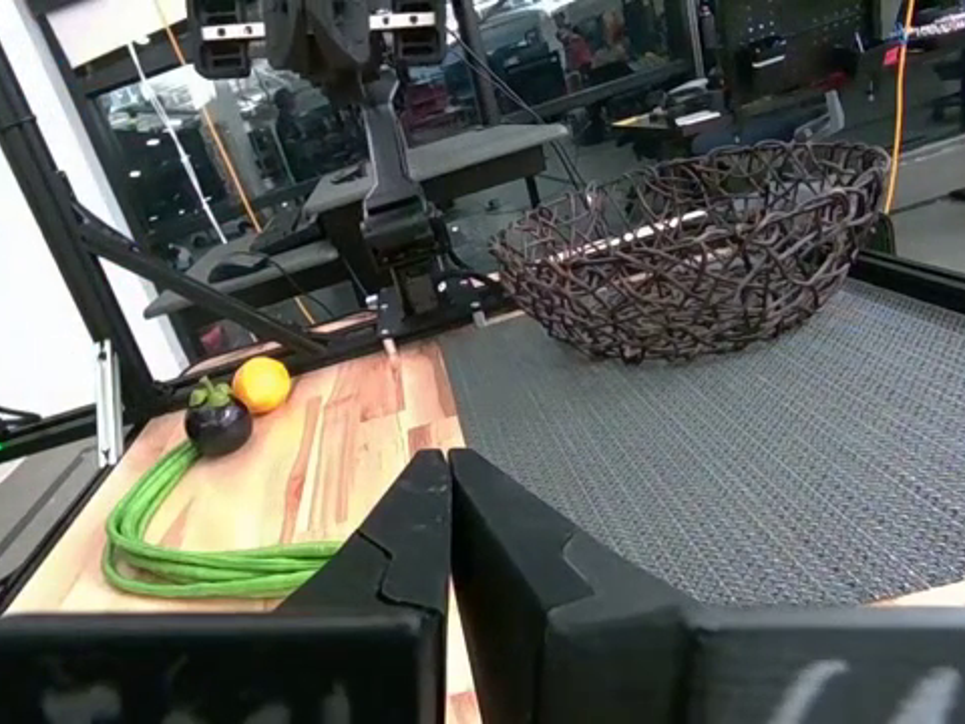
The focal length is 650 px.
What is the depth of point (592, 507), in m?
0.386
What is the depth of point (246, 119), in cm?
355.5
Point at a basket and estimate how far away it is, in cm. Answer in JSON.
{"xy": [682, 262], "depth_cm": 44.6}
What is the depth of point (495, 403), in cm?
55.0
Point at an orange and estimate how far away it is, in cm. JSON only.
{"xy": [262, 381], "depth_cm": 68.5}
